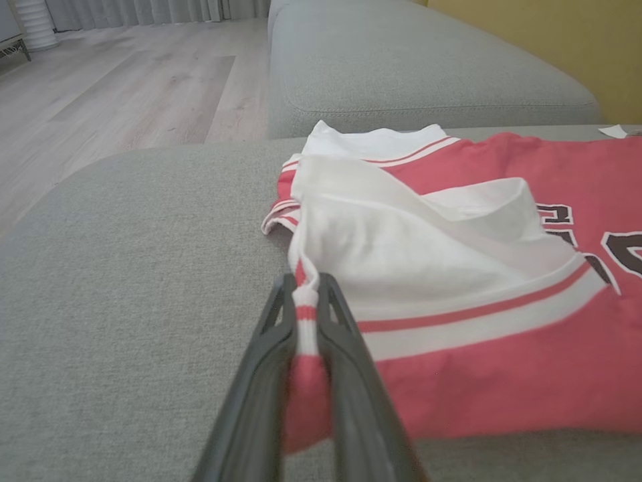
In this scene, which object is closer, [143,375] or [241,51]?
[143,375]

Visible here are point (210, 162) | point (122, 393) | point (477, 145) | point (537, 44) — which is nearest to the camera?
point (122, 393)

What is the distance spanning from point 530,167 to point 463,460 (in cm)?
22.8

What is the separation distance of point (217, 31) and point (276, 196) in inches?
118.61

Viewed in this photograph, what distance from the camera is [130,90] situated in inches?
62.35

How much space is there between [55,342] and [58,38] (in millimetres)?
3758

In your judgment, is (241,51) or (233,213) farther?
(241,51)

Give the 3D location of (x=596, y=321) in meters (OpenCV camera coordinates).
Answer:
(0.110, 0.032, 0.131)

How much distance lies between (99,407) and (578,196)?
31.7 cm

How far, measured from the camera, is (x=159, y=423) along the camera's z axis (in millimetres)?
133

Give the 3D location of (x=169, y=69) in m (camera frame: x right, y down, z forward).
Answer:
(-0.869, -0.986, 1.858)

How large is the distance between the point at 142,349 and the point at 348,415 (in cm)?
13.9

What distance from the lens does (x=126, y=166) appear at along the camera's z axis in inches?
12.56

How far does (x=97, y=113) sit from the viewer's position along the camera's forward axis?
54.20 inches

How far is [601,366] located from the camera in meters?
0.121

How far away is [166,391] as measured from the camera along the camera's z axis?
14.3cm

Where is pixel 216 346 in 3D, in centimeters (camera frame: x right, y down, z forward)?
(-5.2, 5.3, 15.9)

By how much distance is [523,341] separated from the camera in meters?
0.124

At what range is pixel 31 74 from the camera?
187.7 centimetres

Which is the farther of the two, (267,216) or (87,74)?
(87,74)

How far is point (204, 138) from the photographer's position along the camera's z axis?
3.846 ft

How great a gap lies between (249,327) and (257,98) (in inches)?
58.88

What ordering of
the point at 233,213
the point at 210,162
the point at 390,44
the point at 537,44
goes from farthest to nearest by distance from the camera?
the point at 537,44
the point at 390,44
the point at 210,162
the point at 233,213
